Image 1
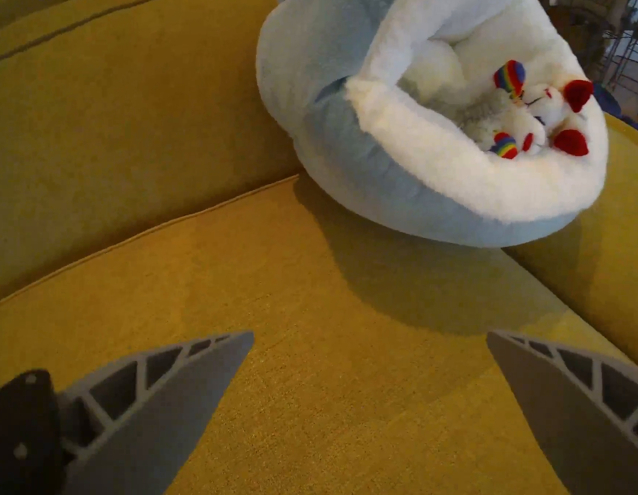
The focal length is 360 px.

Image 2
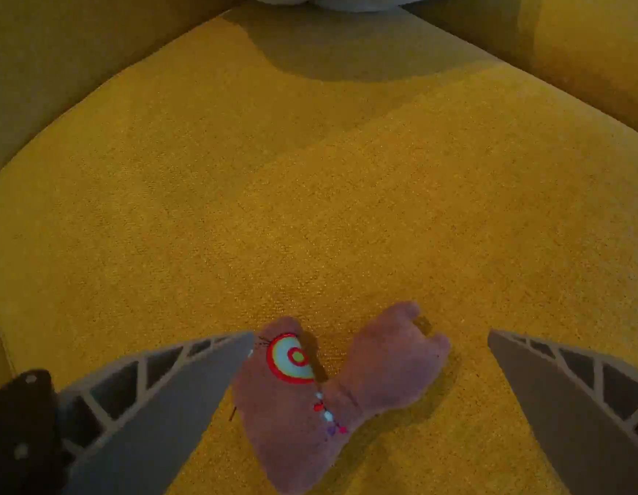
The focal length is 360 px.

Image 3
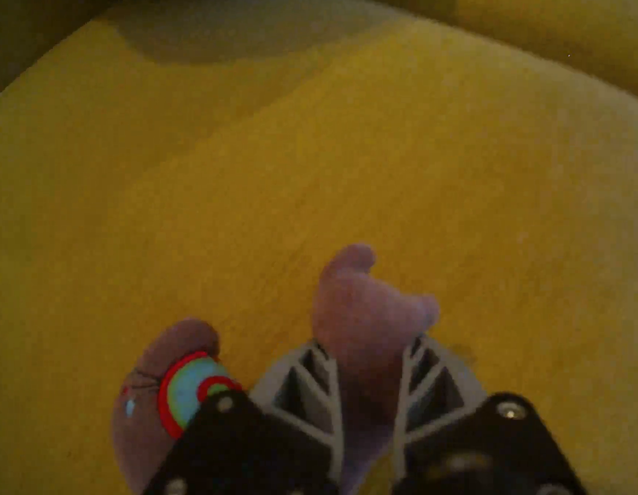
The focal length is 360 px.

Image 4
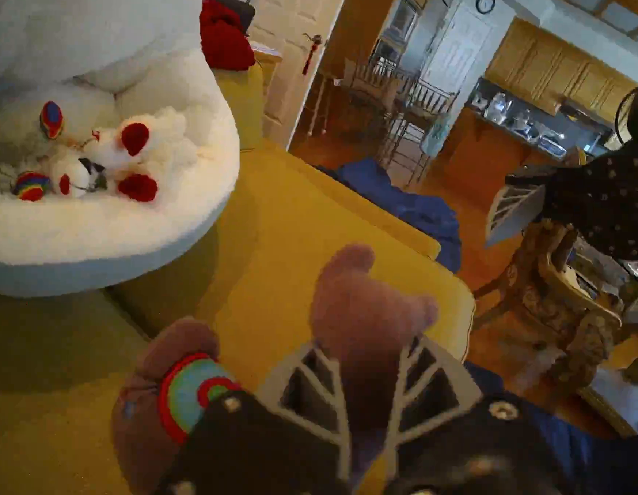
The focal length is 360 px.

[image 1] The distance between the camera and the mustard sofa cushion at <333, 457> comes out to 25 cm.
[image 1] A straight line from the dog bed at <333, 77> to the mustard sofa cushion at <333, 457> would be 26 cm long.
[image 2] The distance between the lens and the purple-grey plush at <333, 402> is 17 cm.
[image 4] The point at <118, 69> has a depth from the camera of 51 cm.
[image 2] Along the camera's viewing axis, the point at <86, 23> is 40 cm out.
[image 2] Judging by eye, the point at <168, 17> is 45 cm from the camera.
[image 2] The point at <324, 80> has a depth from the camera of 33 cm.
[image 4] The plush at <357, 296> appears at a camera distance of 10 cm.
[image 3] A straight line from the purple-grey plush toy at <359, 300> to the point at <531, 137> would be 18 cm long.
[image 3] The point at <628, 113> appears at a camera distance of 21 cm.
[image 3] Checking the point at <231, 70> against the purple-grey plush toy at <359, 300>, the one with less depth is the purple-grey plush toy at <359, 300>.
